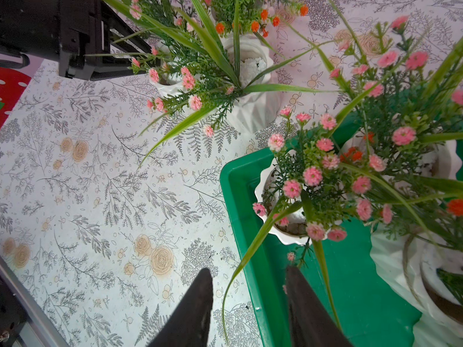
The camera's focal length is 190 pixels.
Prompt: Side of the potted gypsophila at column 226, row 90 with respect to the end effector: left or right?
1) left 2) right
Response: 1

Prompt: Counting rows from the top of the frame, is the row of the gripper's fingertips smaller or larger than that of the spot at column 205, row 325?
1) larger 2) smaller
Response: 2

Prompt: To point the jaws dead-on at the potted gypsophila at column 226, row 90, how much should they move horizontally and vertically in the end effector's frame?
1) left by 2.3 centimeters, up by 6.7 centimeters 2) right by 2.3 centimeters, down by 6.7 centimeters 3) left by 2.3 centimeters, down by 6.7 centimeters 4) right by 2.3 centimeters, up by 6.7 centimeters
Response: 1

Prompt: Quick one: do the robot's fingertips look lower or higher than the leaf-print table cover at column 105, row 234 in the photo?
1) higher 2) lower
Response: 2

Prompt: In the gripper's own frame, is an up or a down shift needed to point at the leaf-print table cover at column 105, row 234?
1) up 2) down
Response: 2

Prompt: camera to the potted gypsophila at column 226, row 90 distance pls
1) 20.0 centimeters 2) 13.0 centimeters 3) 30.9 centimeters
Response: 1

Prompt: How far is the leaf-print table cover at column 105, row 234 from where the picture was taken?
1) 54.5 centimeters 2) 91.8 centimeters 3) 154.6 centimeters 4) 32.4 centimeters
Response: 4

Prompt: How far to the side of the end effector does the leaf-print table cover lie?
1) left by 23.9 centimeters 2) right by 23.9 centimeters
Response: 1

